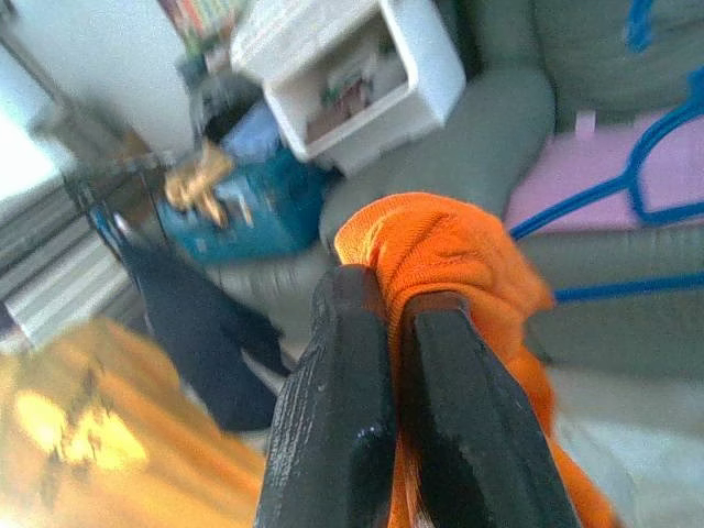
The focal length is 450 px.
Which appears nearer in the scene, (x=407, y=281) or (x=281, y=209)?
(x=407, y=281)

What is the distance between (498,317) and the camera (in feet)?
0.326

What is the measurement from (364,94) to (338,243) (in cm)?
98.3

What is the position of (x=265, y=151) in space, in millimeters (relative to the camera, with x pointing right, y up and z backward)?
(-221, 274, -1108)

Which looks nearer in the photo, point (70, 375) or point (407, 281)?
point (407, 281)

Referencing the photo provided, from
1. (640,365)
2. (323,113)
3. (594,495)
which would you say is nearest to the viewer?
(594,495)

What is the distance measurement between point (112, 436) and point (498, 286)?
0.767 m

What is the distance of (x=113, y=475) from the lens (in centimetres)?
65.8

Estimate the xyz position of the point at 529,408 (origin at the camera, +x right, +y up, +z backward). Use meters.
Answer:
(0.025, -0.021, -0.064)

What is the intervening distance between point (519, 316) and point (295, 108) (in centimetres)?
109.0

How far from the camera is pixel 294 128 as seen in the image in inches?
42.57

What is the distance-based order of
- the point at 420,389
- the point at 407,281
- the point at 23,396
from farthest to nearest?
the point at 23,396
the point at 407,281
the point at 420,389

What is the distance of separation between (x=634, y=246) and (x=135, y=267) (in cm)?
78.3

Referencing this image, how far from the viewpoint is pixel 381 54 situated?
106.3 cm

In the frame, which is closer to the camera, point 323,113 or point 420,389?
point 420,389

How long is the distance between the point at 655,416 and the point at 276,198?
3.020ft

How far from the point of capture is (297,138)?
1076mm

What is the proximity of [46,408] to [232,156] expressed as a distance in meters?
0.735

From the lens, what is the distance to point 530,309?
4.32 inches

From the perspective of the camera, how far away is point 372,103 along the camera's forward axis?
1.000m

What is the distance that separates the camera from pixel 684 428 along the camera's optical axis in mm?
832

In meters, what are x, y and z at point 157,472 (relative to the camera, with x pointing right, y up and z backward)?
(-0.318, -0.340, -0.716)

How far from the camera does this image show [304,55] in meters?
1.022
